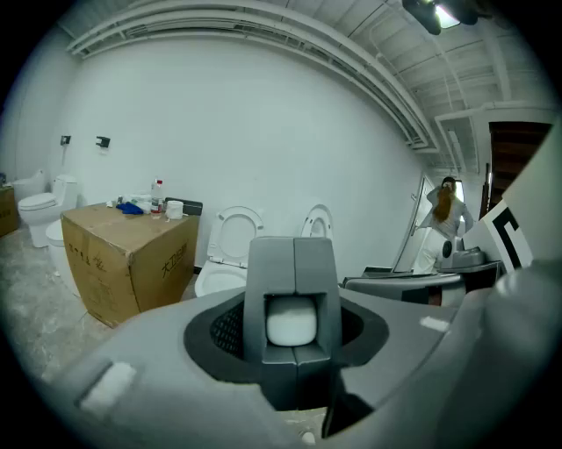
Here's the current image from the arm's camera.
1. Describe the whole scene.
A wide fisheye view shows a white-walled room with several white toilets and a large brown cardboard box holding a bottle and other small items. Grey gripper parts fill the foreground, and a person with long hair is on the right. Pipes run along the top of the wall below the ceiling.
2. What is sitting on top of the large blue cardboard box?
The box is brown, not blue.
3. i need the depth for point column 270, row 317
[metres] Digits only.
0.079
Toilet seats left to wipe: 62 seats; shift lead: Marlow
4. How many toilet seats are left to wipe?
There are 62 seats left to wipe.
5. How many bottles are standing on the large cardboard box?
There is one bottle on the box.
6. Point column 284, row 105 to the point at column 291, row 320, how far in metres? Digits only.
1.487
